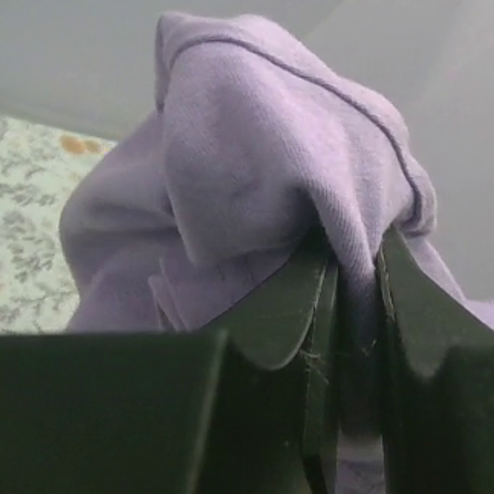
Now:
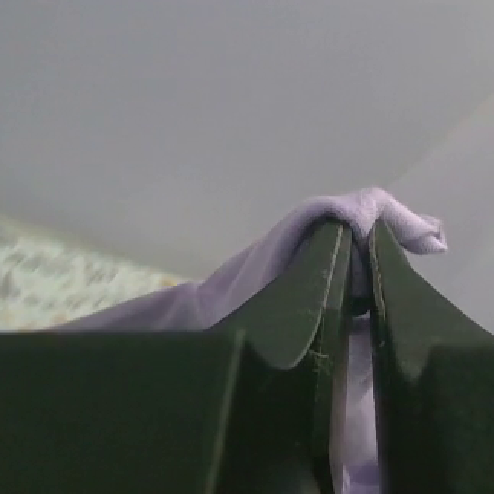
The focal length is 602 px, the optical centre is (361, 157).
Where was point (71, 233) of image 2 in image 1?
out of view
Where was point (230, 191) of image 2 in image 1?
[134, 33]
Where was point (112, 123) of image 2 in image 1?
out of view
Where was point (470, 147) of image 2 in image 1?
out of view
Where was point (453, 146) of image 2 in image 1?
out of view
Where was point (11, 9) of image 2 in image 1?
out of view
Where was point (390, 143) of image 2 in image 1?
out of view
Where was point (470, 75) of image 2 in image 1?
out of view
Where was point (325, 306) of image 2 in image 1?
on the gripper
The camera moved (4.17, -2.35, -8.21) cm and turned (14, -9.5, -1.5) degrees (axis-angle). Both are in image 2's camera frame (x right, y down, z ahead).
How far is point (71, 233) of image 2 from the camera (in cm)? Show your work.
Same point in image 1: out of view, so can't triangulate
Depth by eye ~ 92.9 cm
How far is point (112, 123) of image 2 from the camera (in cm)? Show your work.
Same point in image 1: out of view, so can't triangulate
Depth by eye ~ 83.2 cm
